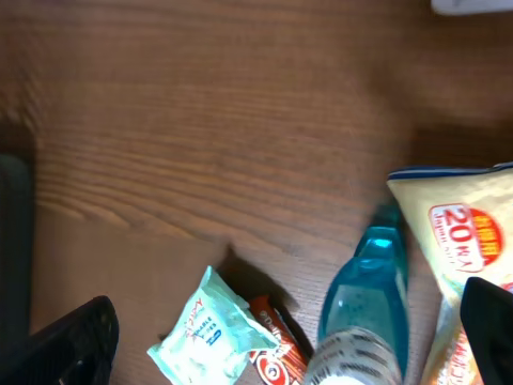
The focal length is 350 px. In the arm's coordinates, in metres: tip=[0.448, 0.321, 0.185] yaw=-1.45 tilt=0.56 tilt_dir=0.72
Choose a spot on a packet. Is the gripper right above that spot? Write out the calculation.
Packet: pixel (512, 222)
Where the gripper would land: (356, 243)
Error right in the picture ≈ 0.087 m
Error up in the picture ≈ 0.022 m
Picture right, in the arm's axes = (cos(yaw), sin(yaw)) = (cos(-1.45), sin(-1.45)) = (0.121, -0.993)
Picture up, in the arm's axes = (-sin(yaw), cos(yaw)) = (0.993, 0.121)
Move = error right × picture right + error up × picture up = 0.087 × (0.121, -0.993) + 0.022 × (0.993, 0.121) = (0.032, -0.084) m
Target = tip + move = (0.448, 0.321) + (0.032, -0.084) = (0.480, 0.237) m
Distance to move = √(0.032² + (-0.084)²) = 0.090 m
Lined up (within 0.02 m)? 0.090 ≥ 0.02, so no
